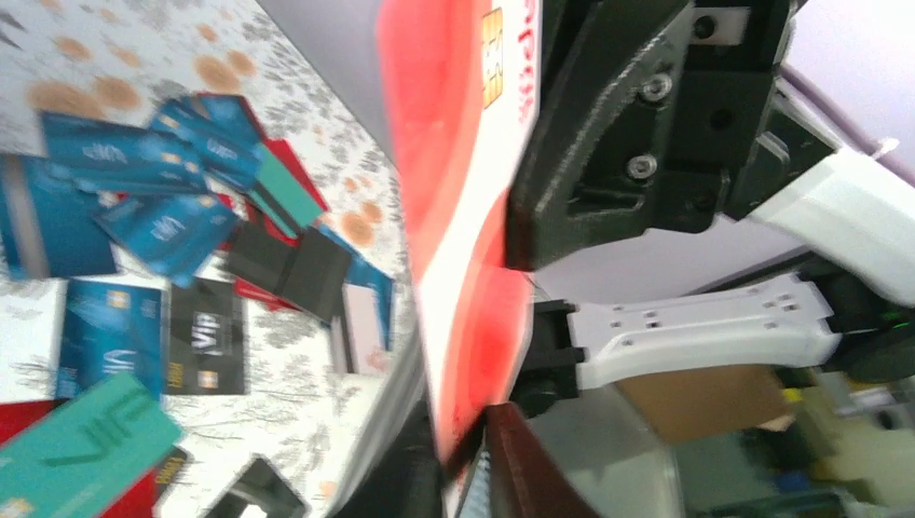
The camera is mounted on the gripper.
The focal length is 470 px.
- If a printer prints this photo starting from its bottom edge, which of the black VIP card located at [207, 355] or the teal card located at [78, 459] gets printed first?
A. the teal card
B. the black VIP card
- A.
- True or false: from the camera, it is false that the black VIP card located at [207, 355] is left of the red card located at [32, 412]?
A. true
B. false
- A.
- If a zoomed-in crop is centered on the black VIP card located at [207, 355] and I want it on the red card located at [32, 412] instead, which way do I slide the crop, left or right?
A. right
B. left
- B.
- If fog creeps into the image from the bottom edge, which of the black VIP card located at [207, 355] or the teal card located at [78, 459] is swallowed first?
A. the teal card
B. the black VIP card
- A.
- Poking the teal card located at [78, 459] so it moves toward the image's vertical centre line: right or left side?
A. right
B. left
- B.
